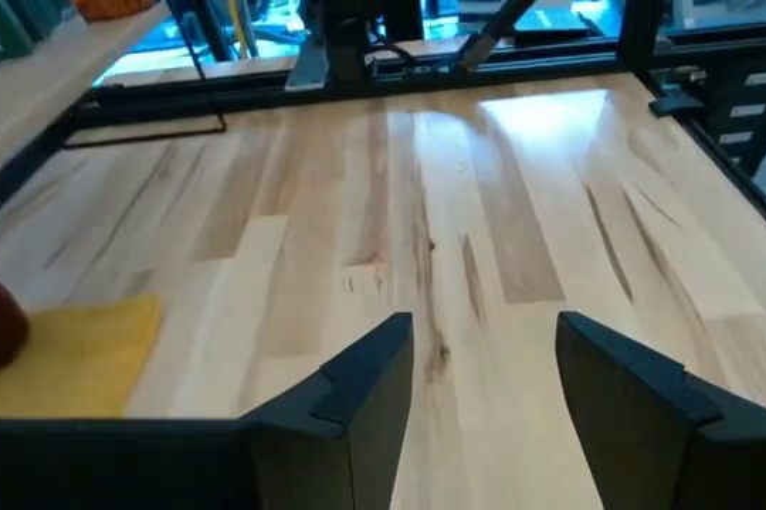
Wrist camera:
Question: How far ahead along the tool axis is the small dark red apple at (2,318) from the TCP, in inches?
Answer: For the fingertips to be even with the small dark red apple at (2,318), the arm must advance 7.0 inches.

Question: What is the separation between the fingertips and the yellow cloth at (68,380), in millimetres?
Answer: Measured at the fingertips, my distance to the yellow cloth at (68,380) is 334 millimetres.

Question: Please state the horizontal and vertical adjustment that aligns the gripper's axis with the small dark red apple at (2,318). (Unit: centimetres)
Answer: In the end effector's frame, pointing the fingers straight at the small dark red apple at (2,318) calls for a shift of 30.4 centimetres to the left and 8.6 centimetres down.

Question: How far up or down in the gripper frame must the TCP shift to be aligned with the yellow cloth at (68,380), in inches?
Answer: The up/down move of the end effector in its own frame that lines it up with the yellow cloth at (68,380) is 5.0 inches down.

